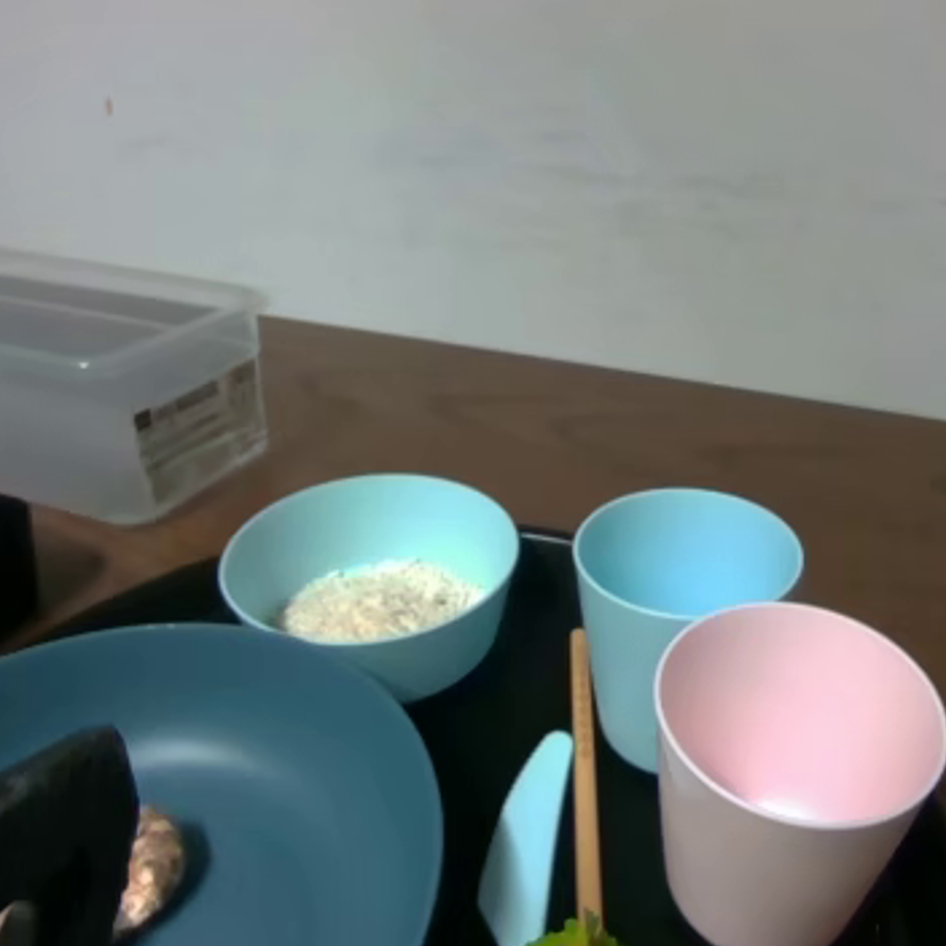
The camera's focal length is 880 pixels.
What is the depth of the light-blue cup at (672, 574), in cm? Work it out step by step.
Real size ≈ 8.1 cm
Edge pixels: (594, 678), (732, 496)
Apparent size = √((732 − 594)² + (678 − 496)²) = 228 px
Distance = focal length × real size / apparent size = 880 × 8.1 / 228 = 31.3 cm
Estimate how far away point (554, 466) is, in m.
0.527
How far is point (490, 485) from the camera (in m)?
0.506
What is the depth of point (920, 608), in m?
0.407
